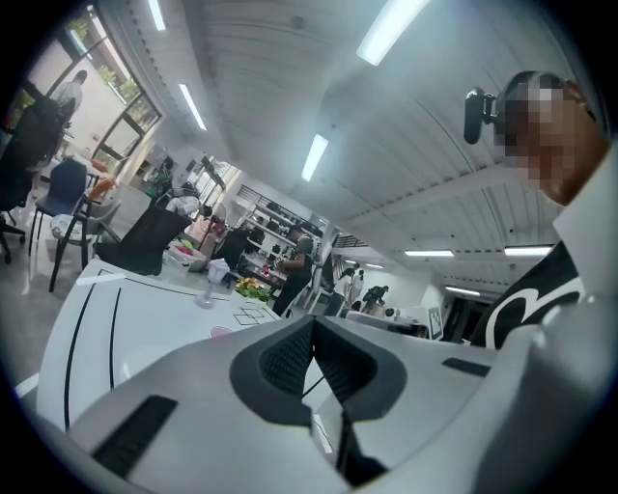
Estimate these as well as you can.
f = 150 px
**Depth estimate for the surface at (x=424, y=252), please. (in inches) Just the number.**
104.1

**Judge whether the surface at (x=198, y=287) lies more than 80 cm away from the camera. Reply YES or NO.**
YES

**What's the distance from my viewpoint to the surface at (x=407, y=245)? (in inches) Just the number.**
138.0

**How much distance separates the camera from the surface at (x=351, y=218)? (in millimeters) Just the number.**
3835

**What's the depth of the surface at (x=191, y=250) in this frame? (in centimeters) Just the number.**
235.4

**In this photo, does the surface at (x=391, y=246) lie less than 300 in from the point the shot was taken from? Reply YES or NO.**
YES

